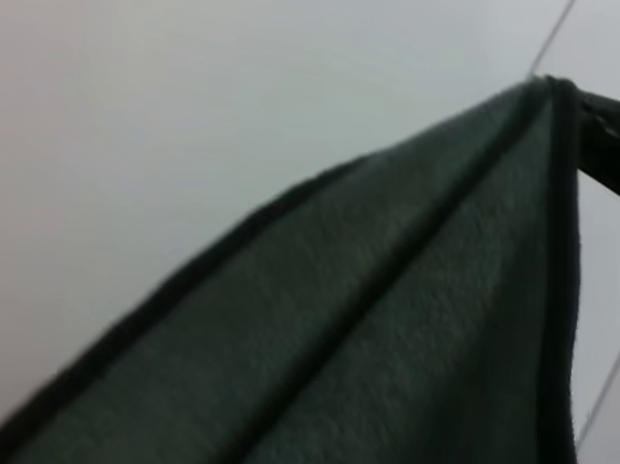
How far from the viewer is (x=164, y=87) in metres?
0.499

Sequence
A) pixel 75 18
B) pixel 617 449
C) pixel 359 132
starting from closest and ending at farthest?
pixel 75 18 < pixel 359 132 < pixel 617 449

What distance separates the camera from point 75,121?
1.530 ft

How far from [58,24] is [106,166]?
0.080m

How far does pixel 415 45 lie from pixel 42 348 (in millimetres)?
344

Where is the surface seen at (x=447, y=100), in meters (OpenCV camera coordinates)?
(0.108, -0.103, 0.667)

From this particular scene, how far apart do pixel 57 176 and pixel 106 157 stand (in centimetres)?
3.0

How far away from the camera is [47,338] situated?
480 mm

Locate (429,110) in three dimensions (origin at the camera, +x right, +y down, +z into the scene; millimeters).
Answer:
(92, -94, 654)

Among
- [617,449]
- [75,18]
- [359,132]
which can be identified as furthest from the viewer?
[617,449]

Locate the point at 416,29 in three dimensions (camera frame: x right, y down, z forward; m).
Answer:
(0.078, -0.149, 0.630)

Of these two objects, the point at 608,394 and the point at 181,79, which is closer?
the point at 181,79

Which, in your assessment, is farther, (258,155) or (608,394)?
(608,394)

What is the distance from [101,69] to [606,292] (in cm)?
62.4

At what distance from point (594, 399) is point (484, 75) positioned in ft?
1.357

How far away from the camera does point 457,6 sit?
2.152ft

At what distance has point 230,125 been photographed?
1.754ft

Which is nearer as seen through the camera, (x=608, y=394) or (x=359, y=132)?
(x=359, y=132)

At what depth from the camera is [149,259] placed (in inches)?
20.19

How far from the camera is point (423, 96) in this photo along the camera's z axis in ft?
2.124

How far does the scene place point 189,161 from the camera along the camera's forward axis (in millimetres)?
519

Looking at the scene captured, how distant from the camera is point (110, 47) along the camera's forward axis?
1.552 feet

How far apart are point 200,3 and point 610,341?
24.54 inches
